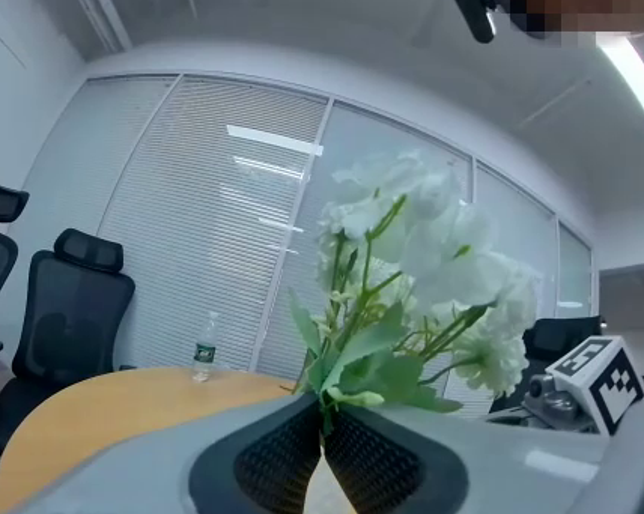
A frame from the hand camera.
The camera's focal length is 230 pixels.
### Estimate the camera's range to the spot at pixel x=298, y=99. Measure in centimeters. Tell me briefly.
Approximately 140.1 cm.

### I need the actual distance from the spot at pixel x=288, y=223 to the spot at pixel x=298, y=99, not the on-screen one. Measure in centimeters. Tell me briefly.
Roughly 91.4 cm in a straight line.

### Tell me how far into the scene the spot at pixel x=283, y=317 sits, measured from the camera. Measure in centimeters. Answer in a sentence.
It's roughly 107.4 cm from the lens.

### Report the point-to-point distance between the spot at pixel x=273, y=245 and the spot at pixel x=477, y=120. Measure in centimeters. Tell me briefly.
Roughly 206.5 cm in a straight line.

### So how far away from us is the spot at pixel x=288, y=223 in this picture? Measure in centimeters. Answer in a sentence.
I'd say 119.3 cm.

